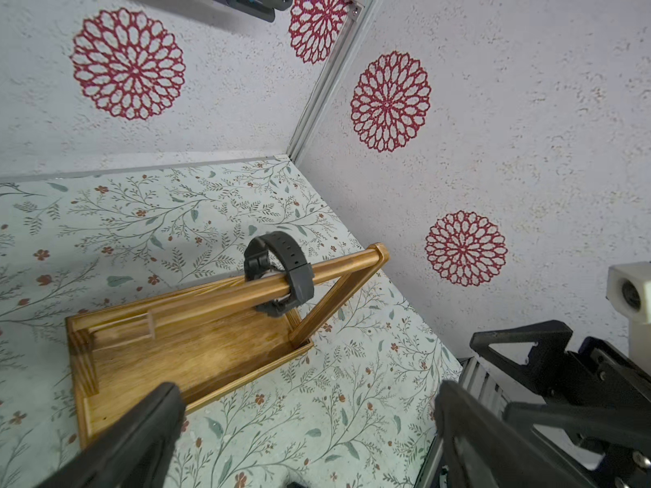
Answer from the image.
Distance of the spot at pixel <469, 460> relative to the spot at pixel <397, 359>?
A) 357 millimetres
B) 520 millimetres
B

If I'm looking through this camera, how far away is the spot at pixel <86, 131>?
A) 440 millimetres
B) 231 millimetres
A

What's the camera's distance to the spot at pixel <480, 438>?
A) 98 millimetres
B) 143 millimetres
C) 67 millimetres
C

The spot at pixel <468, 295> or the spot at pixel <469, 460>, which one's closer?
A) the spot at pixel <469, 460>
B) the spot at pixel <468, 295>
A

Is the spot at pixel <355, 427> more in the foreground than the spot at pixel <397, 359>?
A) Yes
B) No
A

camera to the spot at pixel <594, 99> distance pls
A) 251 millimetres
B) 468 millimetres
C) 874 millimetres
B

